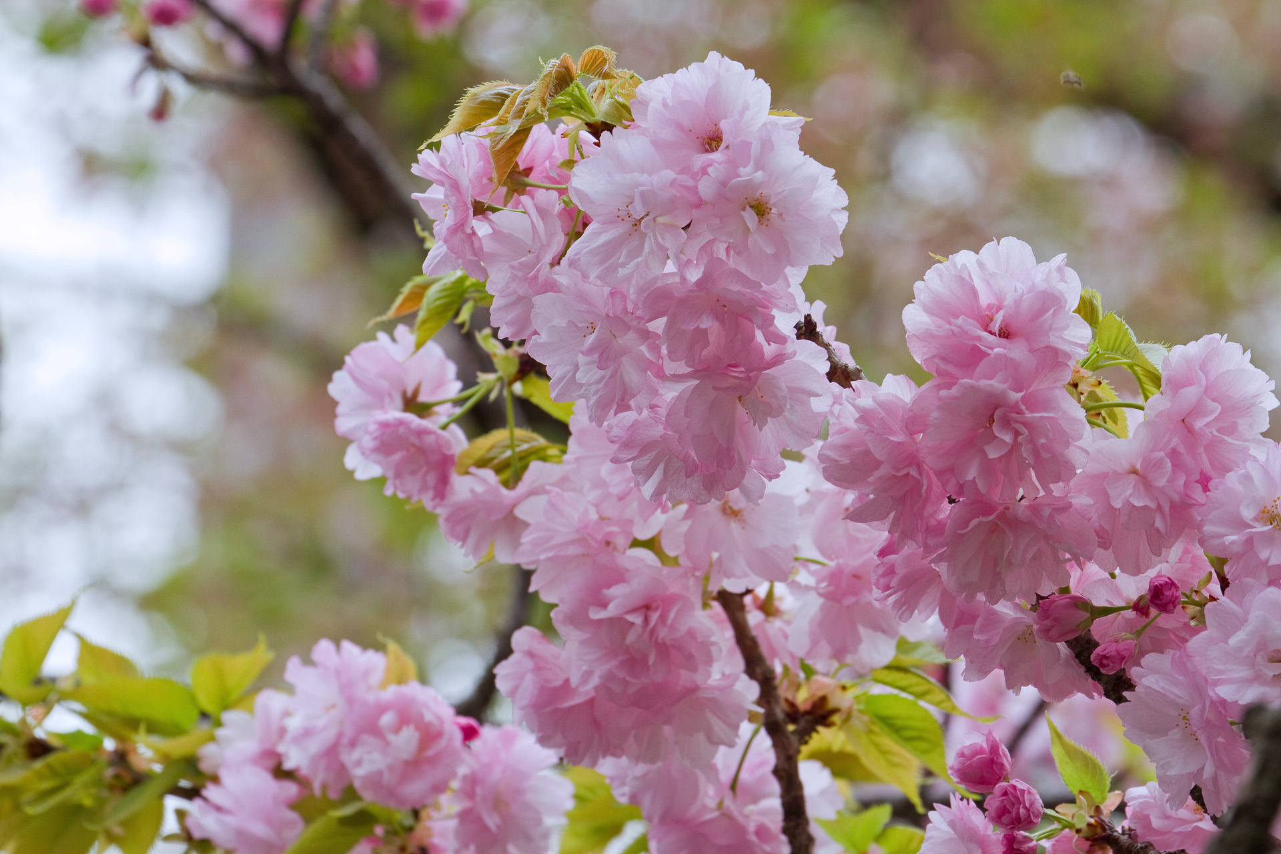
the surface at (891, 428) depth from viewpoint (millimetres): 309
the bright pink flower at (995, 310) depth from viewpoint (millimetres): 309
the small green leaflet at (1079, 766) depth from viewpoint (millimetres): 353
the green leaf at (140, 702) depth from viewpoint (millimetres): 465
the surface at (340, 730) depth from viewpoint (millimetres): 423
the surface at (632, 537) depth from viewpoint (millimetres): 363
